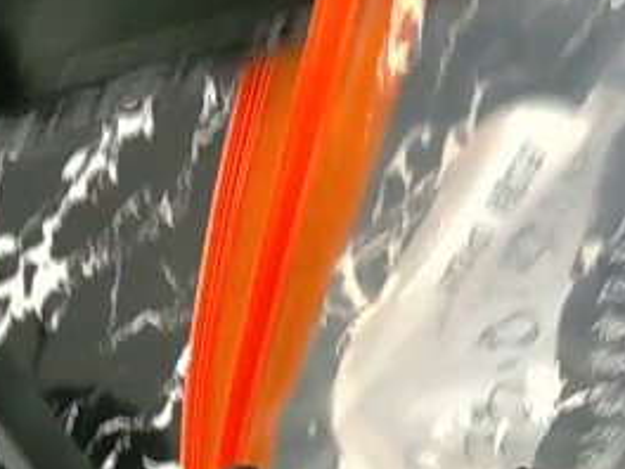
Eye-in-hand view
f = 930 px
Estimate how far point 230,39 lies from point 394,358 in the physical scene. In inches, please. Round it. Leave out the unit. 8
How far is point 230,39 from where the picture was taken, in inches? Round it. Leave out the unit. 5
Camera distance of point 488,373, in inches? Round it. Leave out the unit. 12
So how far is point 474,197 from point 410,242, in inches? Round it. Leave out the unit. 1
